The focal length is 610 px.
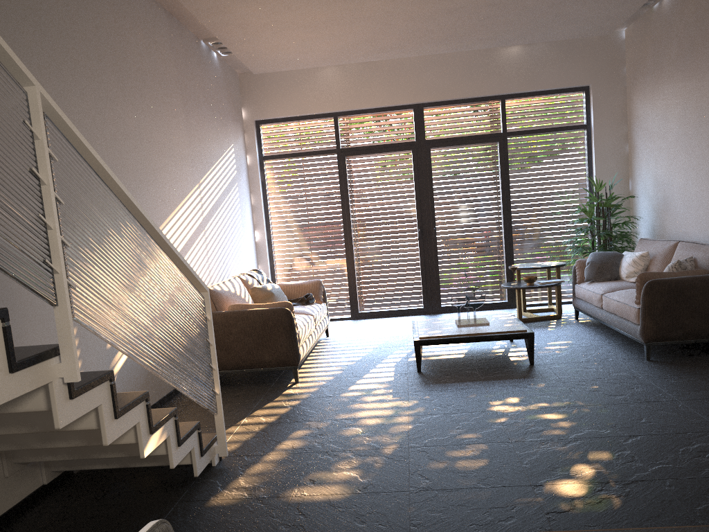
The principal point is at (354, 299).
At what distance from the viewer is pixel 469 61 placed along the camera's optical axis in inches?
321

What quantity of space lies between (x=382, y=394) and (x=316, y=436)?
0.97 metres

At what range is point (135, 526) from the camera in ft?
9.72

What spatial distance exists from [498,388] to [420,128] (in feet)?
15.7

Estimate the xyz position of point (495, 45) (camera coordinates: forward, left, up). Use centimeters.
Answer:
(768, -177, 319)

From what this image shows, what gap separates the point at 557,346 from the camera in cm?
603

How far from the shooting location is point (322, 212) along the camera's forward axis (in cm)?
874

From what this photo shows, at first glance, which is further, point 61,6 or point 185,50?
point 185,50

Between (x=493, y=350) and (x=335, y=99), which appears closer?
(x=493, y=350)

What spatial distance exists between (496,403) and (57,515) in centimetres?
285

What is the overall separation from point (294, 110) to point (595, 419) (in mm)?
6118

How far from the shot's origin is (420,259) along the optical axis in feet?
28.3

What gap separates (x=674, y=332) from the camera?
201 inches

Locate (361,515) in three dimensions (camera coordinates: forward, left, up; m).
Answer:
(2.87, -0.03, -1.01)

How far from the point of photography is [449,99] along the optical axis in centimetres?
826

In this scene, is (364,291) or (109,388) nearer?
(109,388)

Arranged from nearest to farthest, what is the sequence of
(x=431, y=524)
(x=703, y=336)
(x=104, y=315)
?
(x=104, y=315)
(x=431, y=524)
(x=703, y=336)

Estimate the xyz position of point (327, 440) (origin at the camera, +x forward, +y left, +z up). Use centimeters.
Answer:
(391, 17, -90)

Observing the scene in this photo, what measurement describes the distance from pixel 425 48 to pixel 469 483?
599cm

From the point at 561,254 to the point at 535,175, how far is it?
3.78 ft

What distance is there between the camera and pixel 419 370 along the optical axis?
5460mm

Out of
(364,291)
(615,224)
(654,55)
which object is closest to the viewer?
(654,55)

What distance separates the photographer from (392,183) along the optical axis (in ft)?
28.2
